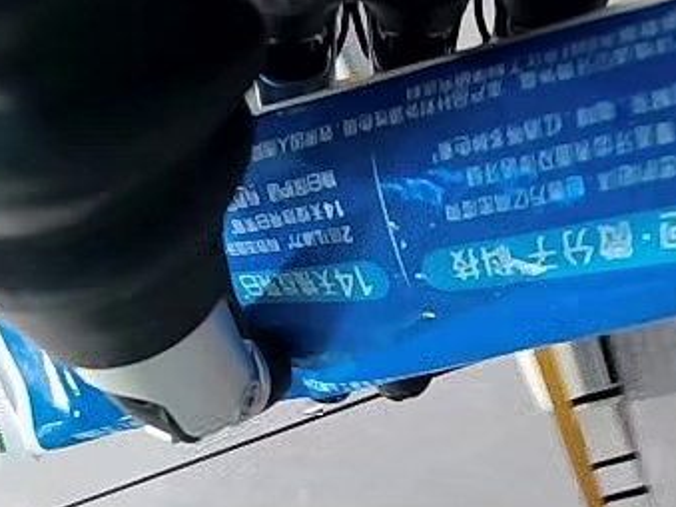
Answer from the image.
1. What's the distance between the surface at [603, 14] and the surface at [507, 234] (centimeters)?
~3.4 cm
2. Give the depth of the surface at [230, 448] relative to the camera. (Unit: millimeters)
~576 mm
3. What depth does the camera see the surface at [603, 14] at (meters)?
~0.097 m
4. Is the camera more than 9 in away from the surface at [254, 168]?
no
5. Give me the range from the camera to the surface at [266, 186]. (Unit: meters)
~0.100 m
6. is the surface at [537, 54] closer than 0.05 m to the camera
no
